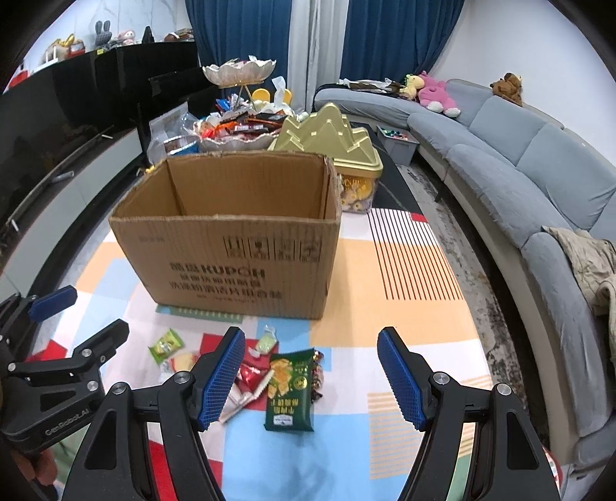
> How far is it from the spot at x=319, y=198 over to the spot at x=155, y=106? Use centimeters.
179.3 cm.
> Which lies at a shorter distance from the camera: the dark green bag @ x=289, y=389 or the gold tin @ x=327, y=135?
The dark green bag.
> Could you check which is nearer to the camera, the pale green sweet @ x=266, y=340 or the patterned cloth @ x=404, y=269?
The pale green sweet.
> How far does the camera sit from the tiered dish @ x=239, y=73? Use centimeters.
40.2 cm.
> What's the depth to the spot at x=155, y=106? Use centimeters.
116.7 cm.
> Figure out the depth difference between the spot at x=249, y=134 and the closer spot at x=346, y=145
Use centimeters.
9.2 cm.
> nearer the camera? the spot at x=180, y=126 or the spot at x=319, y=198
The spot at x=319, y=198.
